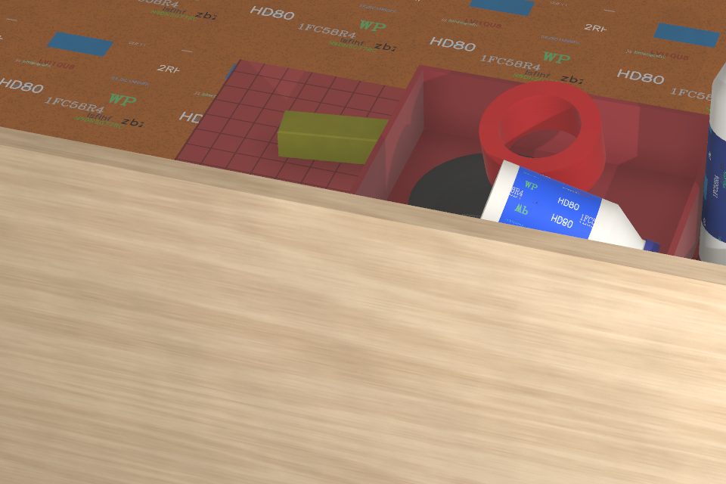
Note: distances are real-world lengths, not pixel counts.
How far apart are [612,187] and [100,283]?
0.697m

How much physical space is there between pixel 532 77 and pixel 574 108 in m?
1.859

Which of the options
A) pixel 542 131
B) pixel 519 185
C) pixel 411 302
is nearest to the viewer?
pixel 411 302

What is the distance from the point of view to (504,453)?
180.8 centimetres

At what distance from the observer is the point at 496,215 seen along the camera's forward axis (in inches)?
86.76

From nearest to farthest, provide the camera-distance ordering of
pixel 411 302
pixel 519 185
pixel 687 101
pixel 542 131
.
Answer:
pixel 411 302 < pixel 519 185 < pixel 542 131 < pixel 687 101

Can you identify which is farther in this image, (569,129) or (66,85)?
(66,85)

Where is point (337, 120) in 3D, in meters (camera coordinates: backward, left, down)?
(-2.427, 0.024, -0.117)

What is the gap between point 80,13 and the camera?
4320 mm

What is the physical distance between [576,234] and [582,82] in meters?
1.953

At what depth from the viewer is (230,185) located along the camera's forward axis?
1.742 meters

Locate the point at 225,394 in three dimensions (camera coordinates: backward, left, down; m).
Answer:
(-1.866, 0.102, 0.113)

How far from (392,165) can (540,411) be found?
2.097 ft

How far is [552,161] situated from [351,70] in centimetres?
193.8

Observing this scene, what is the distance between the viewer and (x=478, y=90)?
7.904 ft

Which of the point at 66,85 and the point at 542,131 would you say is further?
the point at 66,85

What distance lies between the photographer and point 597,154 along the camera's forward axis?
7.455 feet

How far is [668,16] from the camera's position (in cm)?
427.3

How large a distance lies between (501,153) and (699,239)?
203mm

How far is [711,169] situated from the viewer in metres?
2.226

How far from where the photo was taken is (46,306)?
187.1 cm

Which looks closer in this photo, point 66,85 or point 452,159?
point 452,159

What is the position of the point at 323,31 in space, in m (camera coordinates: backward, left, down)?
(-4.260, 0.067, -0.357)
